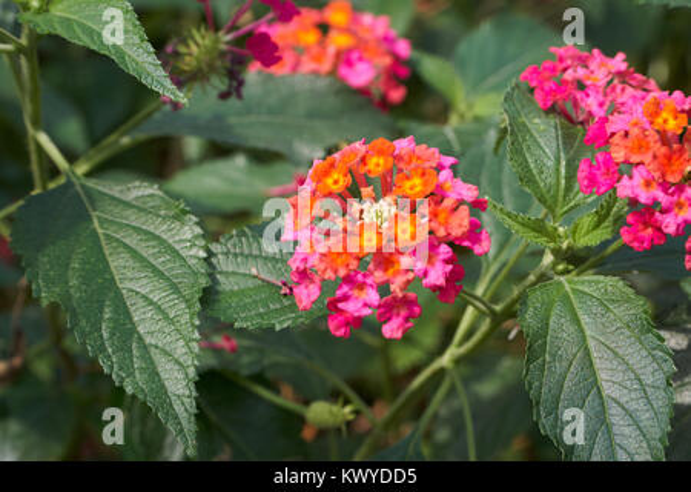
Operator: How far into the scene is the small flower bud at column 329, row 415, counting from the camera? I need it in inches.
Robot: 9.9 inches.
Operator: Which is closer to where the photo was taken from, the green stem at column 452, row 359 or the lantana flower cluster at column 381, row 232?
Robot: The lantana flower cluster.
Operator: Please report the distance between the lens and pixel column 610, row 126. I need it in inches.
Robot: 8.1 inches.
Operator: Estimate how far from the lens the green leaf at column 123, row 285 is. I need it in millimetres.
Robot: 218 millimetres.
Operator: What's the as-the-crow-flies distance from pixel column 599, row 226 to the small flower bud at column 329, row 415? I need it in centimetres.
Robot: 7.5 centimetres.
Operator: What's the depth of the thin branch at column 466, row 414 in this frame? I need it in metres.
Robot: 0.253 metres.
